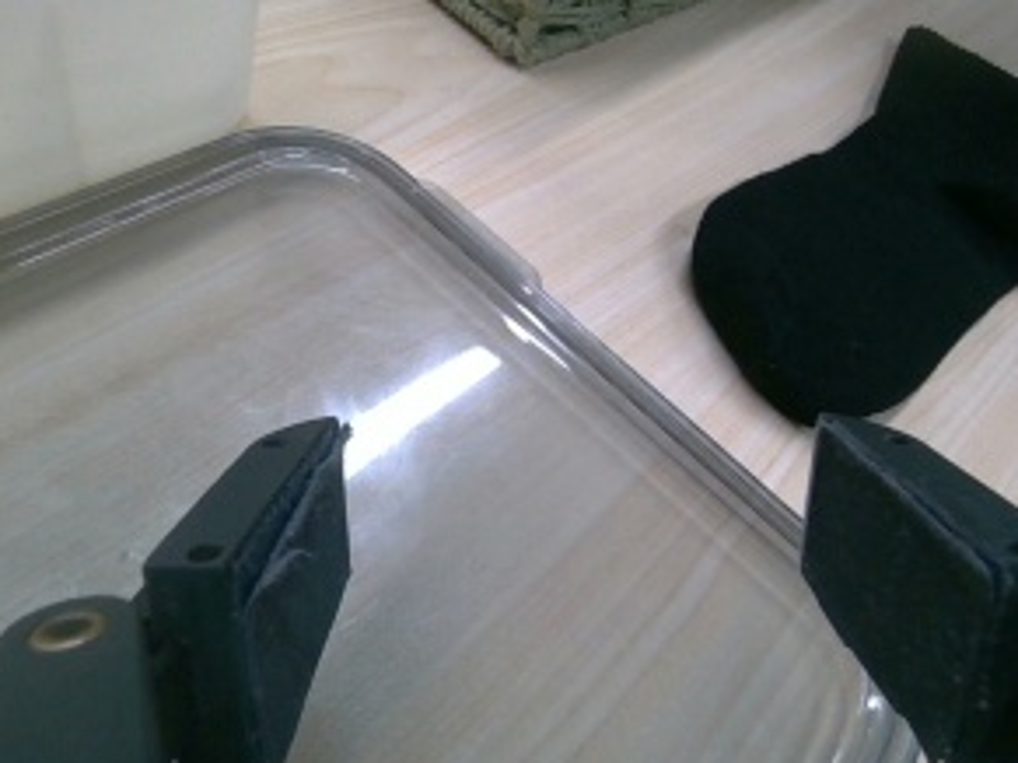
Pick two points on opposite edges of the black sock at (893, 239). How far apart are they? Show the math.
Real size ≈ 7.8 cm
Endpoints: (820, 155), (969, 327)
Apparent size = √((969 - 820)² + (327 - 155)²) = 228 px
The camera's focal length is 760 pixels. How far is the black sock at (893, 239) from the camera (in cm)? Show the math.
Depth = focal length · real size / apparent size = 760 · 7.8 / 228 = 26.0 cm
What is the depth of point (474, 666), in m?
0.141
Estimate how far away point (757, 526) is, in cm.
17.8
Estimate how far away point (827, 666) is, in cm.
16.3
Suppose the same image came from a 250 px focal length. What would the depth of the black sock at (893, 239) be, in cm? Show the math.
Depth = focal length · real size / apparent size = 250 · 7.8 / 228 = 8.6 cm
